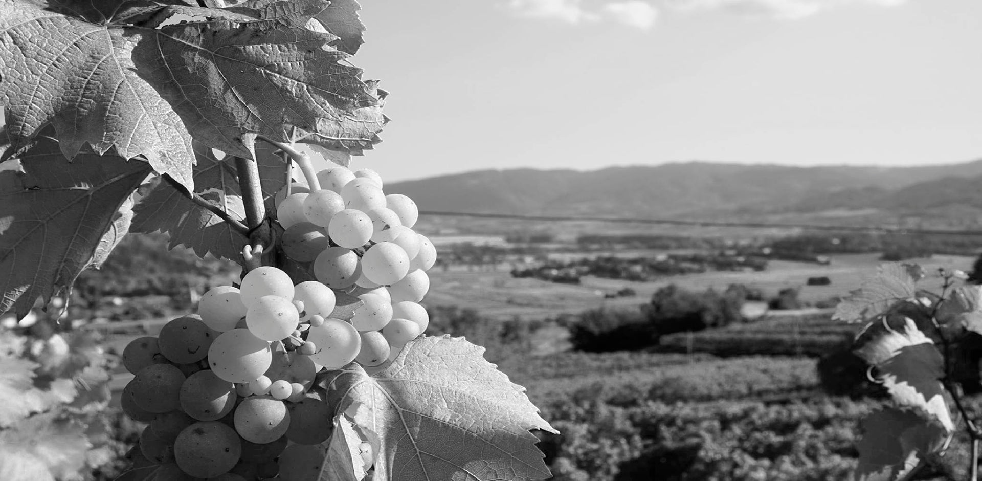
distant one of the single round grape located at (240,355), the grape leaf located at (202,219) = the grape leaf
the vine stem located at (209,206) depth = 270mm
the spot at (36,288) depth estimate = 271mm
viewer distance to the spot at (207,35) = 248mm
the spot at (277,407) camera range = 255mm
distance from camera to the spot at (95,120) = 237mm
